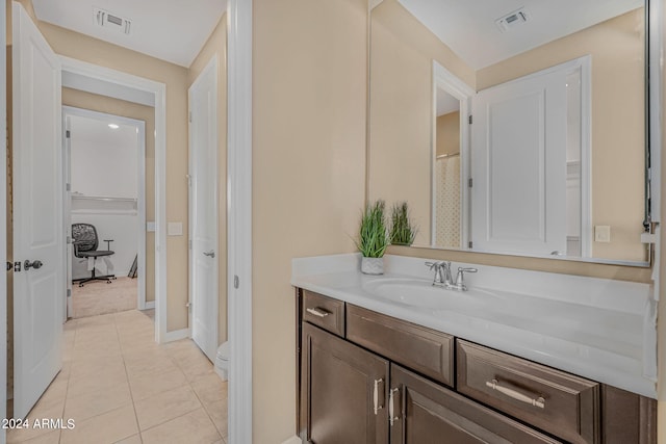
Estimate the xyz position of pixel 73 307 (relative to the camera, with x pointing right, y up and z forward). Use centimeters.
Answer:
(-330, -108, 383)

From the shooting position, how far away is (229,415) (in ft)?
4.41

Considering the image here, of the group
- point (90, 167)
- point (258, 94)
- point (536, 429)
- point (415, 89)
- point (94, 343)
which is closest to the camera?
point (536, 429)

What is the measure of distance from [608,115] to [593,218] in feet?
1.10

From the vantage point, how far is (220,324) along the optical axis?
7.55 feet

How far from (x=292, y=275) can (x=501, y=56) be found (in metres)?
1.31

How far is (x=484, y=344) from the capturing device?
76 centimetres

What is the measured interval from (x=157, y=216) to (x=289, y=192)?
1.97m

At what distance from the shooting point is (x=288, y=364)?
1.42 m

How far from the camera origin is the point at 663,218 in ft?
1.65

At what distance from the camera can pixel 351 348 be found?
1141 millimetres

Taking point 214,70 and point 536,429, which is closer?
point 536,429

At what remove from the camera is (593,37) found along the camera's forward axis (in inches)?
39.8

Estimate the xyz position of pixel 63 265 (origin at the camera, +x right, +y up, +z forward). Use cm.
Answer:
(-299, -49, 335)

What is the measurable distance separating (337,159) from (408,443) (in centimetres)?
125

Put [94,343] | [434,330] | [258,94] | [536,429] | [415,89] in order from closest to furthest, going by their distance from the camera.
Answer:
[536,429] < [434,330] < [258,94] < [415,89] < [94,343]

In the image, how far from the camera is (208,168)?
2467mm

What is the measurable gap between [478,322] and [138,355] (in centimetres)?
280

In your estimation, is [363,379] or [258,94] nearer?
[363,379]

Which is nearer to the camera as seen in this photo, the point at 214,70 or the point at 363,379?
the point at 363,379

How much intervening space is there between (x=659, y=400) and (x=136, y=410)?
2307mm

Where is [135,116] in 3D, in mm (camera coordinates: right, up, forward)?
(-2351, 1253, 3600)

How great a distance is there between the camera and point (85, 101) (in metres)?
3.32
